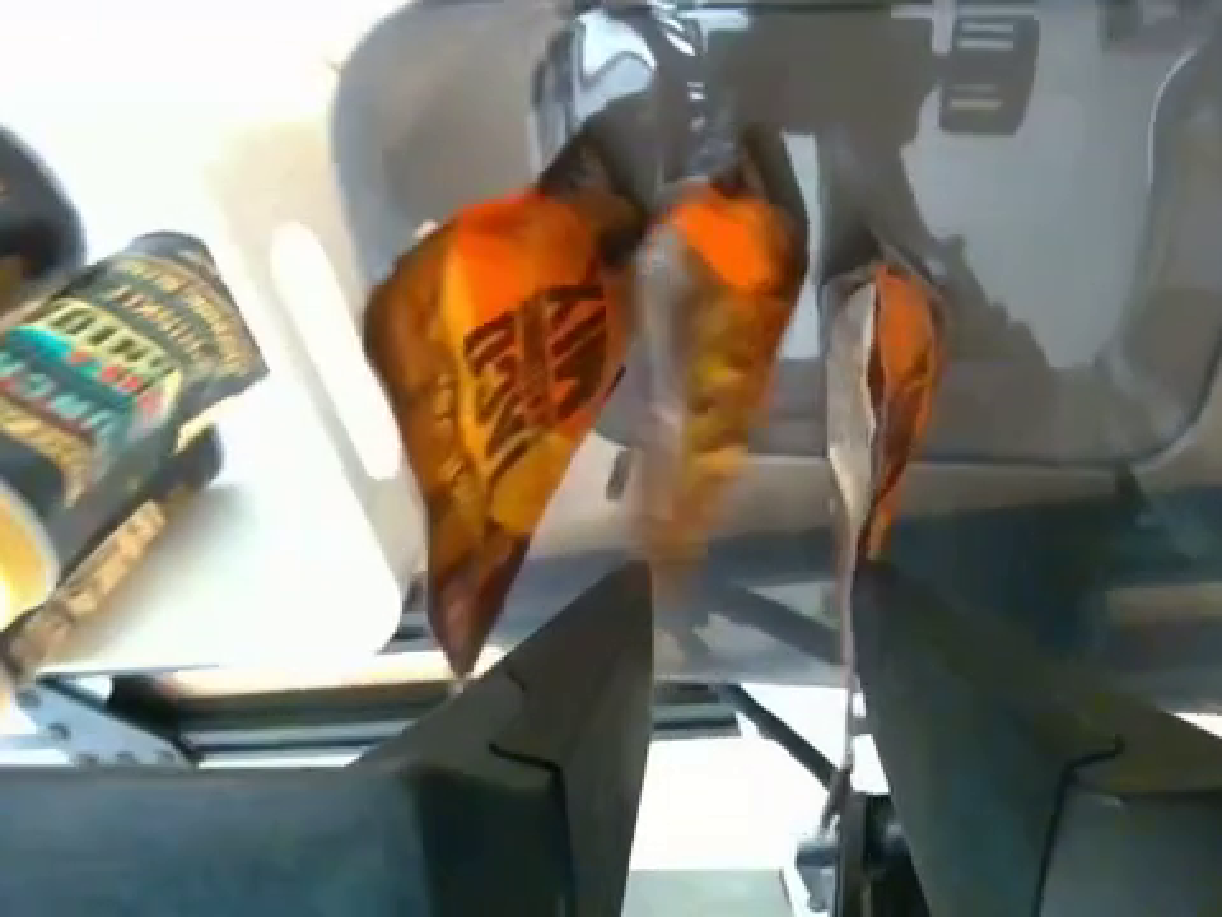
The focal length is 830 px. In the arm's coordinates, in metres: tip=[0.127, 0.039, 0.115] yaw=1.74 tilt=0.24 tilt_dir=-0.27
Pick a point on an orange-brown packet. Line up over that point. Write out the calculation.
Orange-brown packet: at (500, 309)
Where the gripper would land: (758, 408)
Offset right in the image ~ -0.047 m
Offset up in the image ~ 0.020 m
Image right, in the arm's axes = (cos(yaw), sin(yaw)) = (cos(1.74), sin(1.74)) = (-0.168, 0.986)
Image up, in the arm's axes = (-sin(yaw), cos(yaw)) = (-0.986, -0.168)
Move = offset right * image right + offset up * image up = -0.047 * (-0.168, 0.986) + 0.020 * (-0.986, -0.168) = (-0.012, -0.050) m
New position = tip + move = (0.127, 0.039) + (-0.012, -0.050) = (0.115, -0.011) m
Distance to move = sqrt((-0.012)**2 + (-0.050)**2) = 0.051 m
Lined up before the move (within 0.02 m)? 0.051 >= 0.02, so no
